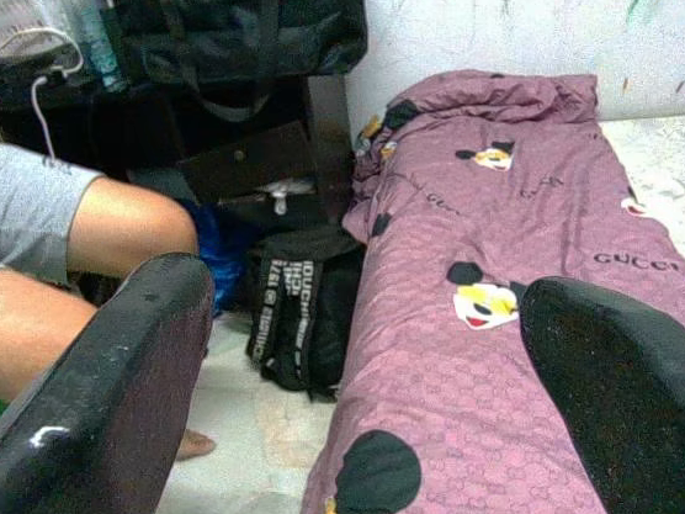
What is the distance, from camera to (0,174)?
666 mm

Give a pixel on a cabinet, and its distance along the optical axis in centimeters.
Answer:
[239,160], 102.2 centimeters

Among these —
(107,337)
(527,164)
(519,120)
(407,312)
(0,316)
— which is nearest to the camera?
(107,337)

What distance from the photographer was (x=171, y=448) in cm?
8.2

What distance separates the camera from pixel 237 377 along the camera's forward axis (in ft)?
3.911

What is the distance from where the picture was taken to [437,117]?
119.1cm

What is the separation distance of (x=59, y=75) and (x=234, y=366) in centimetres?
74.2

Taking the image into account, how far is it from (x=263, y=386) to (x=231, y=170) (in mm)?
497

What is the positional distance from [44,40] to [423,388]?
1079 mm

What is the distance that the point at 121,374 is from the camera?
0.201ft

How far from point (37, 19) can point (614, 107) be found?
4.326ft

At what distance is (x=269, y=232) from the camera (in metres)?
1.119

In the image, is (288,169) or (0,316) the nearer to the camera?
(0,316)

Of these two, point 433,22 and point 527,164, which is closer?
point 527,164

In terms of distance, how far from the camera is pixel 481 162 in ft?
3.317

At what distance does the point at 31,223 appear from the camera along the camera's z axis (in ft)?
2.220

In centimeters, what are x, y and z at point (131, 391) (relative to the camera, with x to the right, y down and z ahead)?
(-2.7, 1.7, 6.2)

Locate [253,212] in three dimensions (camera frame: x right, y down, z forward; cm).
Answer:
(-19.7, -9.8, 109.2)
